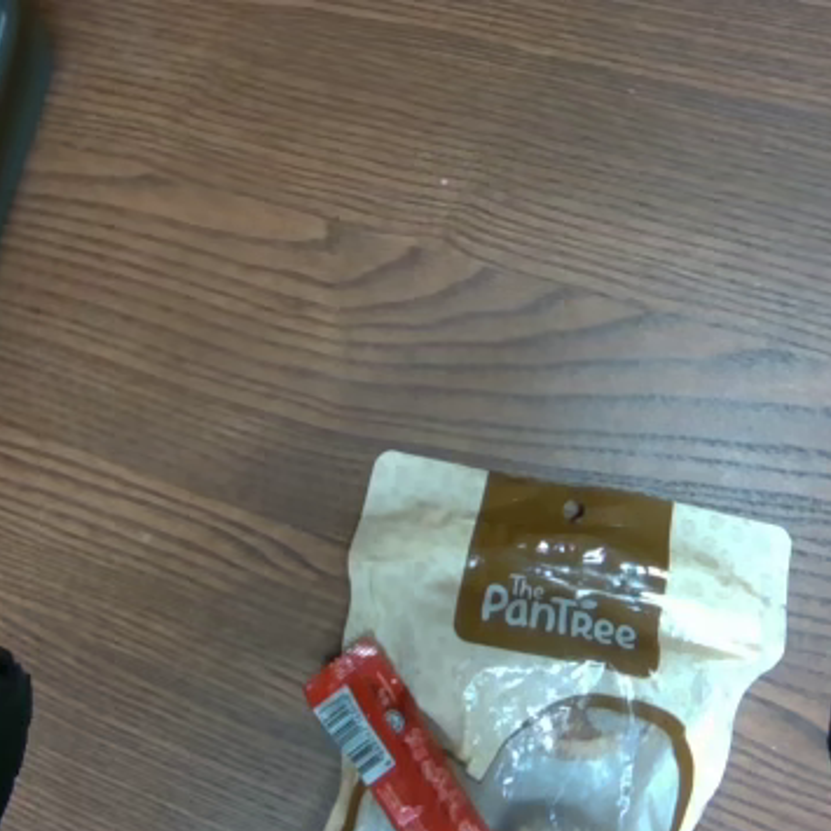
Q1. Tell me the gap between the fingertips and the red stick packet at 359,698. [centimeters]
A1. Approximately 19.6 cm

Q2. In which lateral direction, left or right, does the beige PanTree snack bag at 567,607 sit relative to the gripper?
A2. Right

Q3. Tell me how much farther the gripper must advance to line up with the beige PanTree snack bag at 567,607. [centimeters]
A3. Approximately 14.7 cm

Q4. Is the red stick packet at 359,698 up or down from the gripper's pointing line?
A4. Down

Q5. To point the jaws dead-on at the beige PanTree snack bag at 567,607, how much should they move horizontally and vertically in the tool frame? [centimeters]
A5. Right by 5.5 cm, down by 10.9 cm

